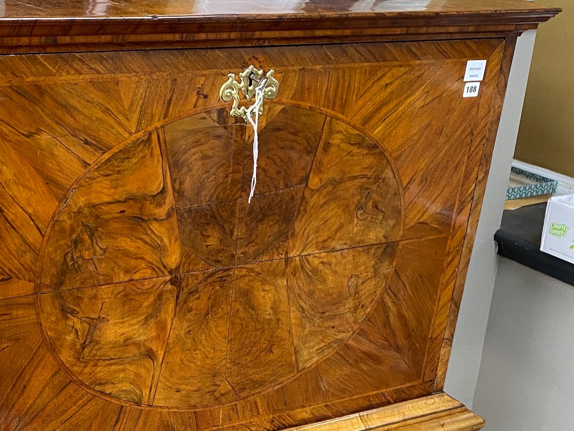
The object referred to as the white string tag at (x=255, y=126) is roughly 19 centimetres long.
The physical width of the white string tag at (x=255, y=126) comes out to 1 centimetre.
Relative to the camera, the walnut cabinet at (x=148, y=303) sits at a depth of 219 centimetres.
